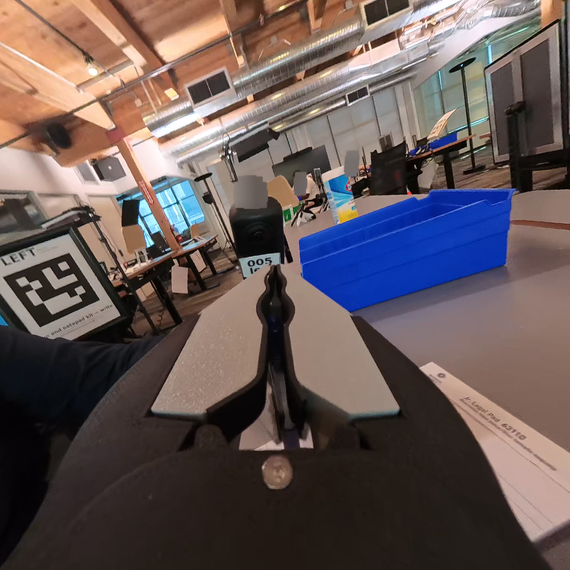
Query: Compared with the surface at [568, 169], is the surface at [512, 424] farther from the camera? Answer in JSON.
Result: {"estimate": false}
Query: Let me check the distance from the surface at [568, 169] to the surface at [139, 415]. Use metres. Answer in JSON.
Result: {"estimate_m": 3.20}
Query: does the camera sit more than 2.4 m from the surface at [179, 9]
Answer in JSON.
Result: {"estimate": true}
